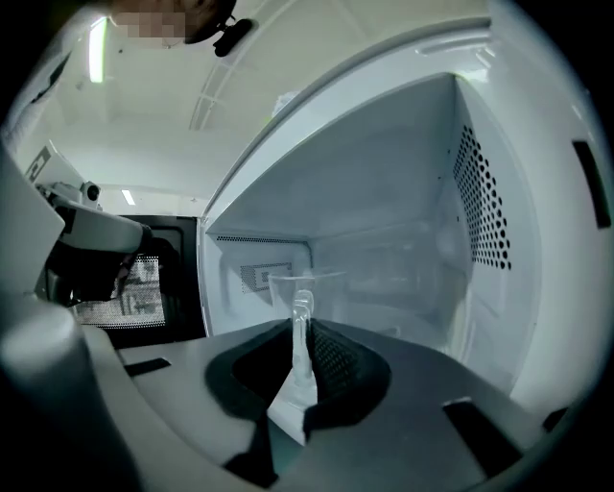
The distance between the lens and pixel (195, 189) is 196 centimeters.
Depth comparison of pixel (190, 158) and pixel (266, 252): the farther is pixel (190, 158).
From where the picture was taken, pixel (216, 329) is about 21 centimeters away.
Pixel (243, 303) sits 25 centimeters from the camera.
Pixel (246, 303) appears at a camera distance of 26 centimeters.
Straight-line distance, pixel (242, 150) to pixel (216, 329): 310 centimeters.
